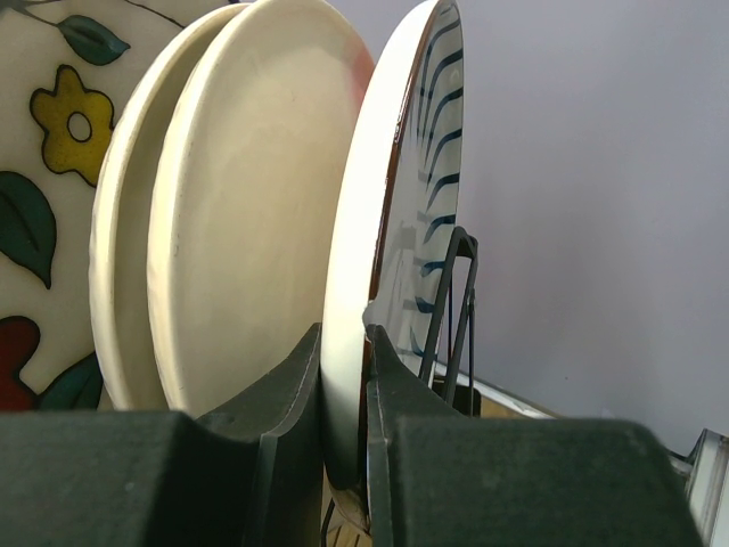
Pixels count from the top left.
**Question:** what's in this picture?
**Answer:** Two dark gripper fingers are closed around the edge of a plate standing upright next to other cream plates, with a flower-patterned surface at the left and a plain pale wall behind.

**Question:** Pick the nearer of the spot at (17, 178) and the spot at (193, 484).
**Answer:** the spot at (193, 484)

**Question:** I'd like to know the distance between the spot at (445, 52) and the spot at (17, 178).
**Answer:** 15.5 centimeters

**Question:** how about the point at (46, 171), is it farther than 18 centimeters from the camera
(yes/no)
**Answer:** no

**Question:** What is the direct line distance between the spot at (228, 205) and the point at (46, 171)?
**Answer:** 5.9 centimeters

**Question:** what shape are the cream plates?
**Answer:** They look round, seen at an angle so they appear as ovals.

